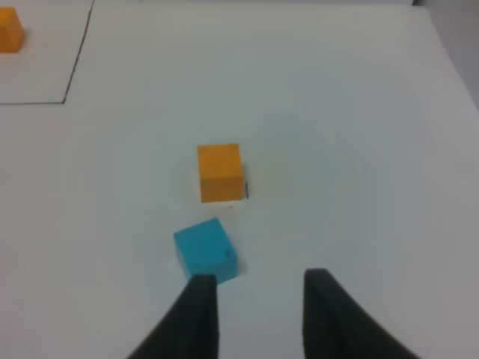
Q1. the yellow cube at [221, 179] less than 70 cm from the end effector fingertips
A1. Yes

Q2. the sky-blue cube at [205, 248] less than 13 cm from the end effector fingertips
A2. No

